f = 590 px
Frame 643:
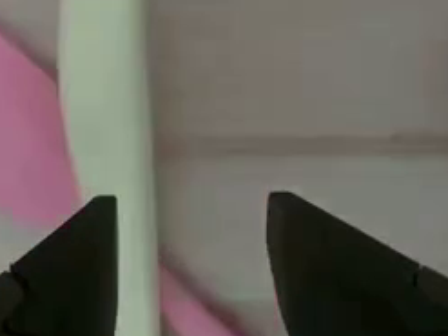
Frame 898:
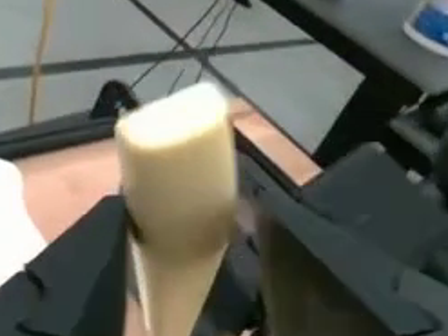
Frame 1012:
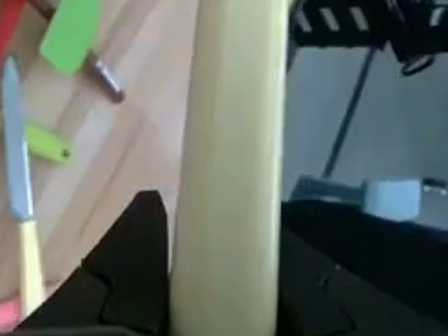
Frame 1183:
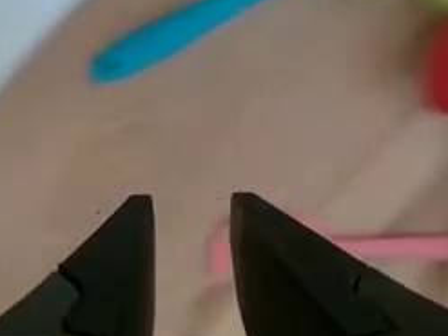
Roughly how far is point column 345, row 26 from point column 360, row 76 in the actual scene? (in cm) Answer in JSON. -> {"answer_cm": 3.0}
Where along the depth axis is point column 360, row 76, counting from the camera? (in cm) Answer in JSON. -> {"answer_cm": 33.6}
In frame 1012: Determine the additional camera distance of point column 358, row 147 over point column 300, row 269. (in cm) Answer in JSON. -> {"answer_cm": 251.6}
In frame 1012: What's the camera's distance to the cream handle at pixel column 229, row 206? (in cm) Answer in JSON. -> {"answer_cm": 6.9}
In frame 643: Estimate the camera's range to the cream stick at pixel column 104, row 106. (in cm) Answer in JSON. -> {"answer_cm": 13.2}
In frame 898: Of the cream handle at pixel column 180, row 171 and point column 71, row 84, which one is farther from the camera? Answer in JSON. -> {"answer": "point column 71, row 84"}
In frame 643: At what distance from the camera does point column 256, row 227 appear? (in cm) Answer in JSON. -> {"answer_cm": 15.7}
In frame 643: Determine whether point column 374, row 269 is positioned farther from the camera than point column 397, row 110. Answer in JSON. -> {"answer": false}
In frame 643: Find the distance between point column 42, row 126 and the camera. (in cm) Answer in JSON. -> {"answer_cm": 14.1}
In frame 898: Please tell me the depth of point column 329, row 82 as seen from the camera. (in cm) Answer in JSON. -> {"answer_cm": 340.1}
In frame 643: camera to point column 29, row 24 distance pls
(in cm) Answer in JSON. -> {"answer_cm": 13.8}
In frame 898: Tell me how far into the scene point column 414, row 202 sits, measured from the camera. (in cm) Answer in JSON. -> {"answer_cm": 21.2}
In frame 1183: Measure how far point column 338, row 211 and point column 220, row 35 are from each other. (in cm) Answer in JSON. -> {"answer_cm": 12.8}
